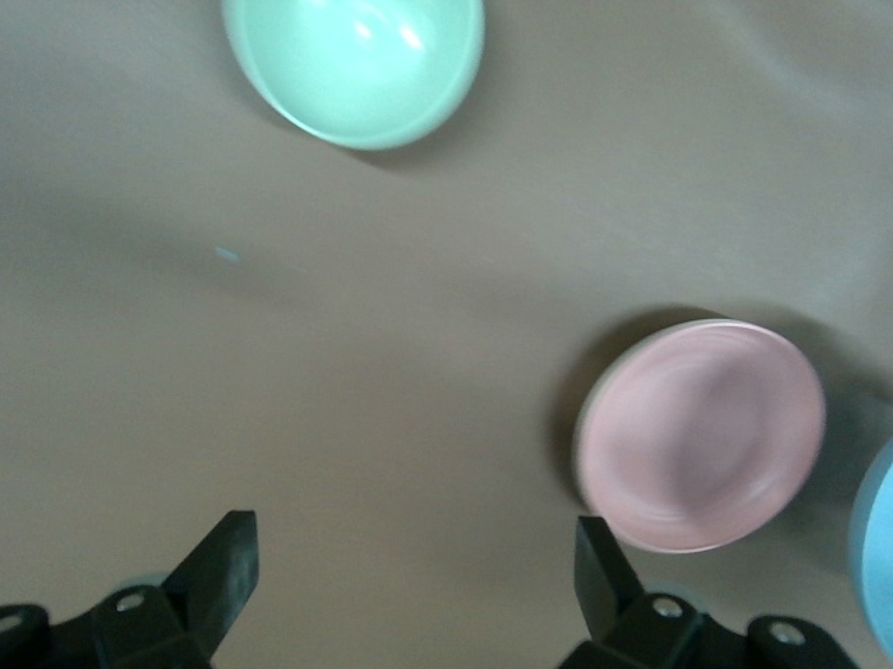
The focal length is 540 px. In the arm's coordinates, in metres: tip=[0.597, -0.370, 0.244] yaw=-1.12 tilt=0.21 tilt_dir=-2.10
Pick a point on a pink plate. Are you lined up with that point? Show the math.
Pink plate: at (702, 425)
Where the gripper would land: (397, 339)
Gap right in the picture ≈ 0.243 m
Gap up in the picture ≈ -0.082 m
Picture right, in the arm's axes = (cos(yaw), sin(yaw)) = (cos(-1.12), sin(-1.12)) = (0.436, -0.900)
Picture up, in the arm's axes = (-sin(yaw), cos(yaw)) = (0.900, 0.436)
Move = gap right × picture right + gap up × picture up = 0.243 × (0.436, -0.900) + (-0.082) × (0.900, 0.436) = (0.032, -0.254) m
Goal = tip + move = (0.597, -0.370) + (0.032, -0.254) = (0.629, -0.624) m
Length of the move = √(0.032² + (-0.254)²) = 0.256 m
Lined up (within 0.02 m)? 0.256 ≥ 0.02, so no
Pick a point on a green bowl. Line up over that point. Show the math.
Green bowl: at (364, 73)
Where the gripper would land: (397, 339)
Gap right in the picture ≈ -0.013 m
Gap up in the picture ≈ 0.178 m
Picture right, in the arm's axes = (cos(yaw), sin(yaw)) = (cos(-1.12), sin(-1.12)) = (0.436, -0.900)
Picture up, in the arm's axes = (-sin(yaw), cos(yaw)) = (0.900, 0.436)
Move = gap right × picture right + gap up × picture up = -0.013 × (0.436, -0.900) + 0.178 × (0.900, 0.436) = (0.155, 0.089) m
Goal = tip + move = (0.597, -0.370) + (0.155, 0.089) = (0.752, -0.281) m
Length of the move = √(0.155² + 0.089²) = 0.179 m
Lined up before moving (within 0.02 m)? 0.179 ≥ 0.02, so no
